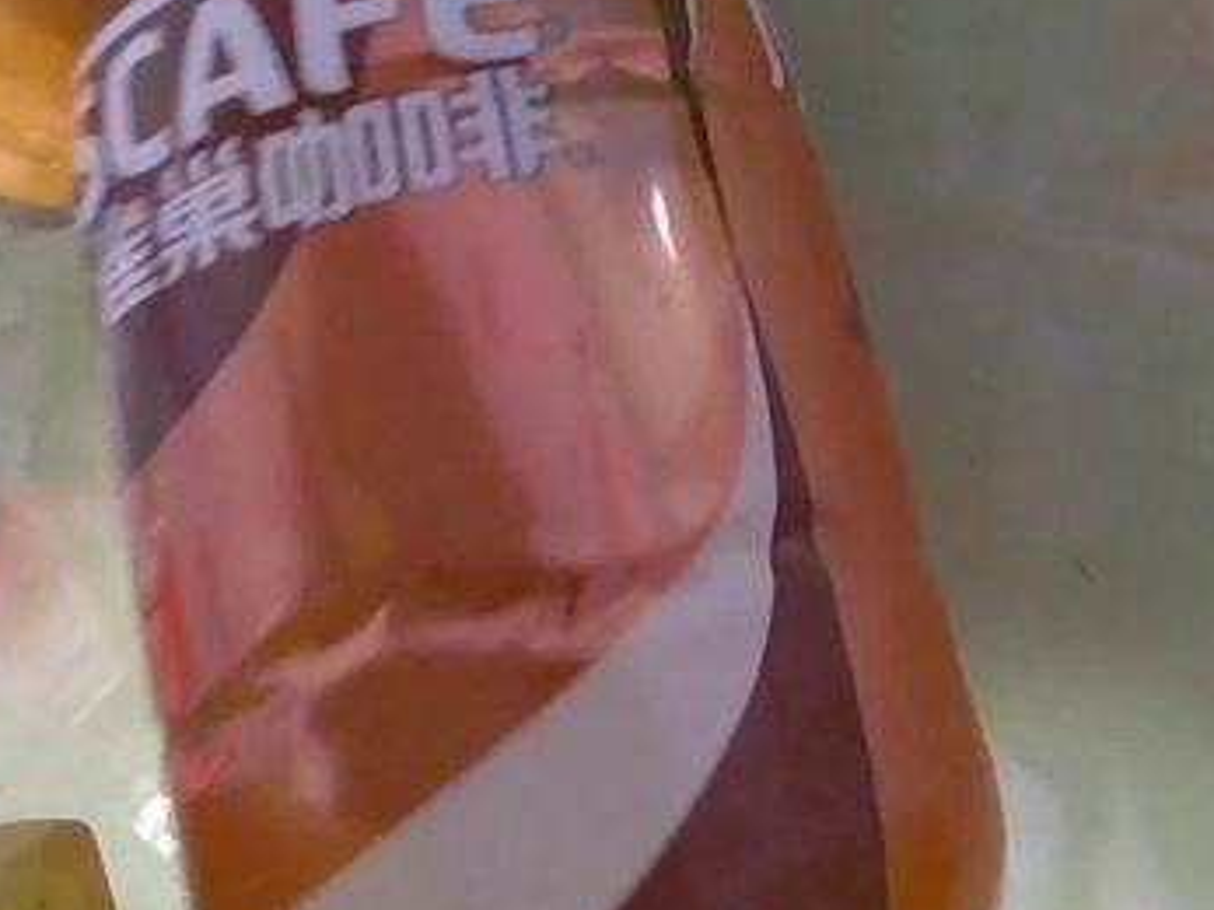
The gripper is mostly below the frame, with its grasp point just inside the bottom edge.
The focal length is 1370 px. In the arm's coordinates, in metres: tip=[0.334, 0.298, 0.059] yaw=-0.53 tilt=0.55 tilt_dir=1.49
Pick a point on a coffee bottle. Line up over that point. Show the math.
Coffee bottle: pixel (516, 442)
Spot straight below the gripper: (724, 872)
Offset right in the picture: about -0.007 m
Offset up in the picture: about 0.030 m
Picture right, in the arm's axes = (cos(yaw), sin(yaw)) = (cos(-0.53), sin(-0.53)) = (0.863, -0.506)
Picture up, in the arm's axes = (-sin(yaw), cos(yaw)) = (0.506, 0.863)
Move = offset right * picture right + offset up * picture up = -0.007 * (0.863, -0.506) + 0.030 * (0.506, 0.863) = (0.009, 0.029) m
Goal = tip + move = (0.334, 0.298) + (0.009, 0.029) = (0.343, 0.327) m
Length of the move = sqrt(0.009^2 + 0.029^2) = 0.030 m
Already lined up (within 0.02 m)? 0.030 >= 0.02, so no
